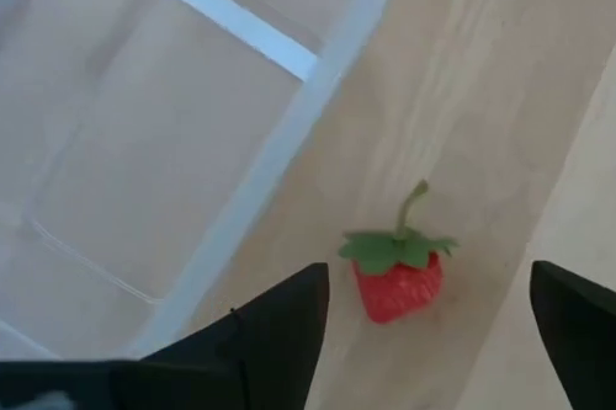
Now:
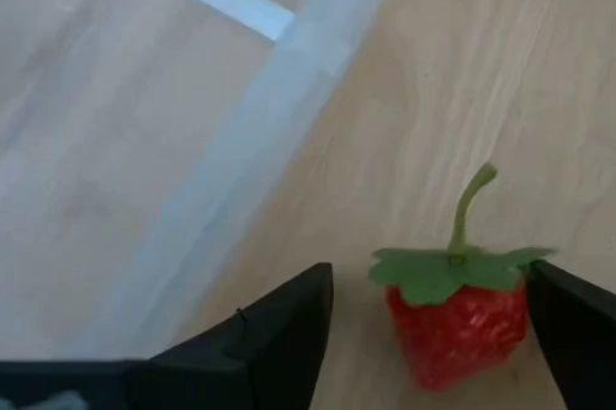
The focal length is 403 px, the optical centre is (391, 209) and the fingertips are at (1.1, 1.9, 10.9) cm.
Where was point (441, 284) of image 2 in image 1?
[385, 261]
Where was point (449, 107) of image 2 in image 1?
[408, 124]
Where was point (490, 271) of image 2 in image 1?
[418, 253]
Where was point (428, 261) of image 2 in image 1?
[380, 242]
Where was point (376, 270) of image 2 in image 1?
[343, 249]
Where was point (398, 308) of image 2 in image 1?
[357, 274]
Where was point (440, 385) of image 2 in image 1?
[383, 321]
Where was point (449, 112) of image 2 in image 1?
[407, 127]
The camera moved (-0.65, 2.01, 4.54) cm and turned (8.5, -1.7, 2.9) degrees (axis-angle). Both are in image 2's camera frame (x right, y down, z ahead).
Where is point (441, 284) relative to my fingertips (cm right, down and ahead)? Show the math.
In image 1: (385, 261)
Lens distortion: small
Without the rotation = (385, 261) rotated by (-8.5, 1.7, -2.9) degrees = (401, 323)
Disparity in x = 401 - 441 = -40 px
Pixels from centre = 401 - 391 = 10 px
Depth = (focal length * move right - pixels from centre * move ahead) / disparity = (403 * (-0.65) - 10 * 4.54) / (-40) = (-261.95 - 45.4) / (-40) = -307.35 / (-40) = 7.7 cm
Right of the camera = (x - centre x) * depth / focal length = (441 - 391) * 7.7 / 403 = 1.0 cm
Down from the camera = (y - centre y) * depth / focal length = (284 - 209) * 7.7 / 403 = 1.4 cm
From the fingertips = (right, down, depth) - fingertips = (1.0, 1.4, 7.7) - (1.1, 1.9, 10.9) = (-0.1, -0.5, -3.2) cm
Would closing now pinch that exact spot? maybe
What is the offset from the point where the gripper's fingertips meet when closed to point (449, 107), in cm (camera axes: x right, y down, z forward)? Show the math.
In image 1: (408, 124)
Lens distortion: small
Without the rotation = (408, 124) rotated by (-8.5, 1.7, -2.9) degrees = (417, 184)
Disparity in y = 184 - 107 = 77 px
Pixels from centre = 184 - 209 = -25 px
Depth = (focal length * move down - pixels from centre * move ahead) / disparity = (403 * 2.01 - (-25) * 4.54) / 77 = (810.03 - (-113.5)) / 77 = 923.53 / 77 = 12.0 cm
Right of the camera = (x - centre x) * depth / focal length = (449 - 391) * 12.0 / 403 = 1.7 cm
Down from the camera = (y - centre y) * depth / focal length = (107 - 209) * 12.0 / 403 = -3.0 cm
From the fingertips = (right, down, depth) - fingertips = (1.7, -3.0, 12.0) - (1.1, 1.9, 10.9) = (0.6, -4.9, 1.1) cm
Would closing now pinch that exact spot? no
